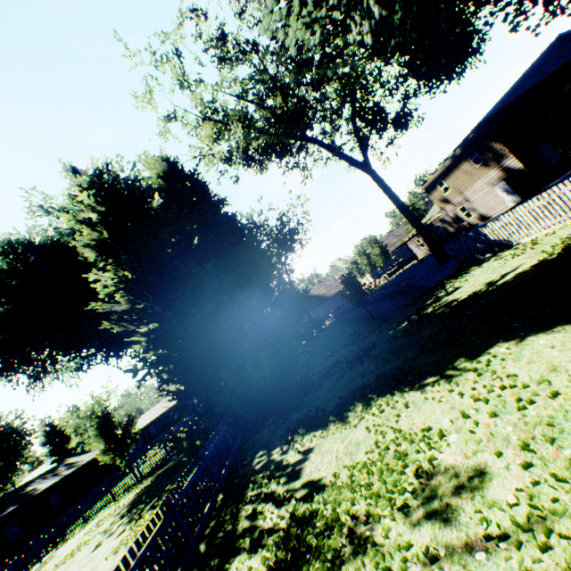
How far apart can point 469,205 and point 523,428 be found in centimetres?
3094

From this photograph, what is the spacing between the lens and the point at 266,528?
5.17 metres

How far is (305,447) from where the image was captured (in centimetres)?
730

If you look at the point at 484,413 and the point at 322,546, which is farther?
the point at 484,413

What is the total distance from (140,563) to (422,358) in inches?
279

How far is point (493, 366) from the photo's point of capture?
5.05m

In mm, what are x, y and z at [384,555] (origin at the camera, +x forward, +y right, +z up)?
(3164, 1102, -2991)

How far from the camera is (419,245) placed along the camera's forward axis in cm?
3975

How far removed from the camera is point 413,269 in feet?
104

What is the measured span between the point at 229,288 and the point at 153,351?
13.1 ft

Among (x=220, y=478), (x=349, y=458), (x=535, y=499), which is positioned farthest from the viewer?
(x=220, y=478)

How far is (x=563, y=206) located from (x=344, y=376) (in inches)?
368

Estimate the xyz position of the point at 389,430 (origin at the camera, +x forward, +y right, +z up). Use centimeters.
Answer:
(541, 197, -275)

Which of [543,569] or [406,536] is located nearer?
[543,569]

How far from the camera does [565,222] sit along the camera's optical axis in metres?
9.71

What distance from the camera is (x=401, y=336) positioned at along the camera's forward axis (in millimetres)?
10719

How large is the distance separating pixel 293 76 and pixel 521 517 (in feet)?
71.7

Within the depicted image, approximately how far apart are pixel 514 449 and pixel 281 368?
995 cm

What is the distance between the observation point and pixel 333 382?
1125 centimetres

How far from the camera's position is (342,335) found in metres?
27.8

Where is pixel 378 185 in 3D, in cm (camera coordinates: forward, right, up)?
(2230, 728, 784)

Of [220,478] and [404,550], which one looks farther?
[220,478]

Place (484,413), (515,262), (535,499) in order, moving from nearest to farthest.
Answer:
(535,499) < (484,413) < (515,262)
